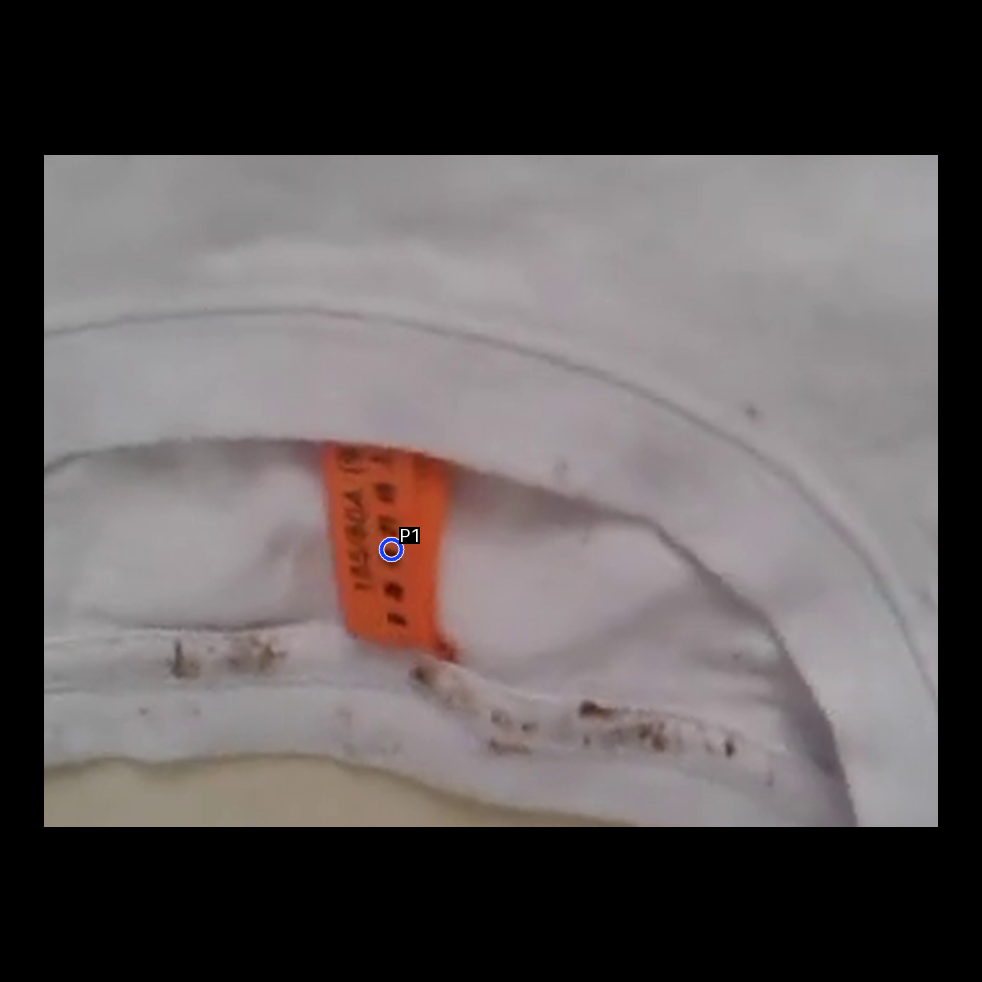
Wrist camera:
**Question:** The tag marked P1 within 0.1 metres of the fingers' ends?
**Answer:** Yes

